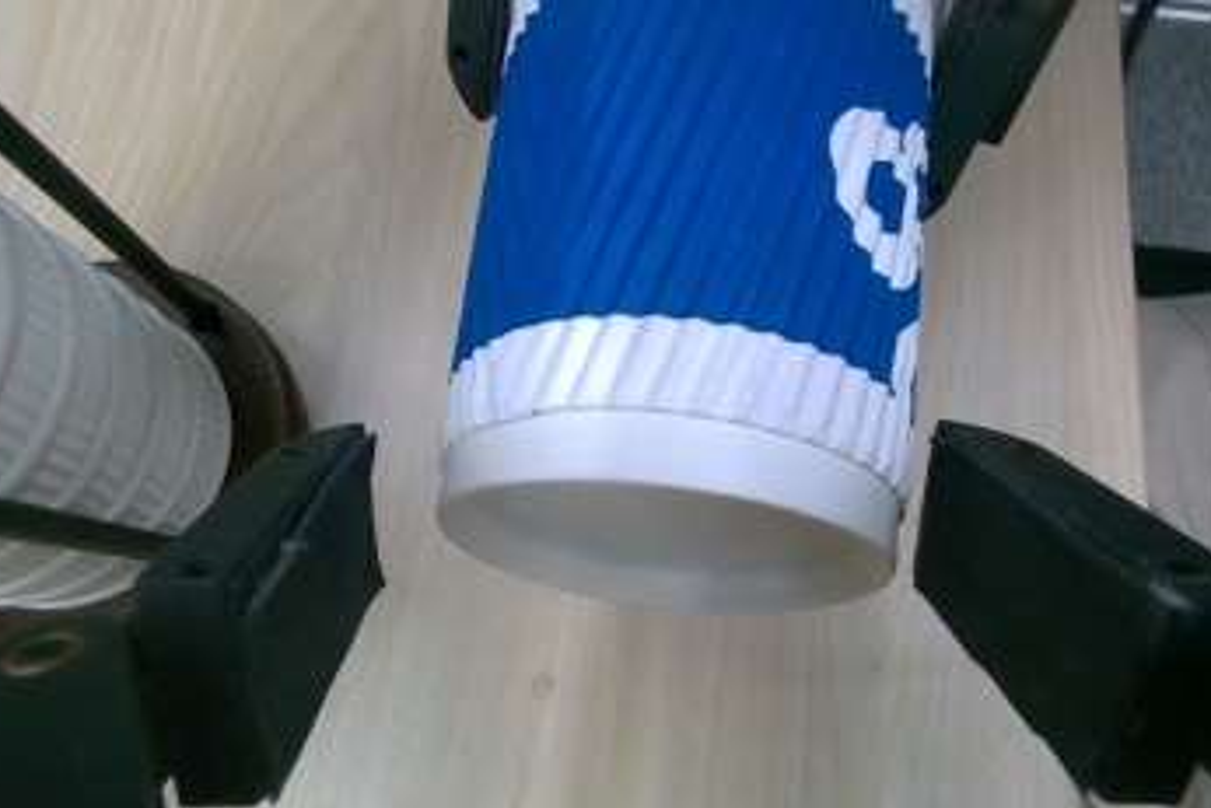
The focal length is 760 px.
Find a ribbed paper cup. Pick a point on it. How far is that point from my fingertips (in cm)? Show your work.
Where the fingertips would meet: pixel (639, 470), depth ≈ 11.4 cm
Ribbed paper cup: pixel (680, 417), depth ≈ 7.4 cm
Forward = object depth - fingertip depth = 7.4 - 11.4 = -4.0 cm
Right of the fingertips ≈ 0.1 cm
Down from the fingertips ≈ -0.8 cm
Distance = √(forward² + right² + down²) = √((-4.0)² + 0.1² + (-0.8)²) = 4.1 cm
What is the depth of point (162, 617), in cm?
6.5
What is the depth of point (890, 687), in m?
0.188
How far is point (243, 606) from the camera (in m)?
0.067
